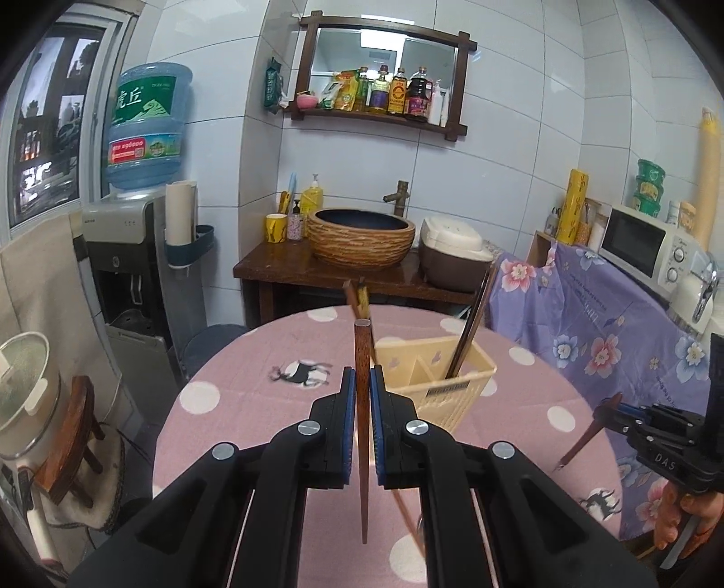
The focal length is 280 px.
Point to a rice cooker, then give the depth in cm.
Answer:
(453, 253), 76.2 cm

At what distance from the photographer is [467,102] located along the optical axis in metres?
0.921

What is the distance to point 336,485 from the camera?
0.062 m

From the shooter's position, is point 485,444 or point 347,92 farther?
point 347,92

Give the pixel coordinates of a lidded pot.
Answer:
(27, 394)

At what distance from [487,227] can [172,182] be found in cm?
131.4

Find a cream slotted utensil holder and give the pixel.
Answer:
(437, 380)

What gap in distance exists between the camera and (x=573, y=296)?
2.930 ft

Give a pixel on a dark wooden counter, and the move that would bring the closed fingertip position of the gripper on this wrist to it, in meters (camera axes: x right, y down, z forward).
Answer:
(281,267), offset (-0.257, -0.148, 0.716)

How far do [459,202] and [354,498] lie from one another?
1207 millimetres

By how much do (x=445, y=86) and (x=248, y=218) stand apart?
3.272 feet

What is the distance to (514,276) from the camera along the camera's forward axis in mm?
831

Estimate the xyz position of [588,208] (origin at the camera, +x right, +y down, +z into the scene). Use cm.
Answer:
(103.2, -43.4, 90.4)

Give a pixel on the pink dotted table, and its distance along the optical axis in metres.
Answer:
[254, 362], 0.459 metres

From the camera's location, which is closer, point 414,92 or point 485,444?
point 485,444

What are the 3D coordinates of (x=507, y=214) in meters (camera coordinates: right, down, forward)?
(0.704, -0.431, 1.168)

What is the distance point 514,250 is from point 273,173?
3.958 ft

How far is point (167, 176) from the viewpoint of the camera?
60.6 centimetres

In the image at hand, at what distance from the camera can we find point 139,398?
811mm

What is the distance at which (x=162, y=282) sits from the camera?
646 mm

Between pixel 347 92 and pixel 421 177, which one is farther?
pixel 421 177

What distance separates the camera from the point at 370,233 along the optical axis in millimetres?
797

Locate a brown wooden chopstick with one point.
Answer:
(362, 452)
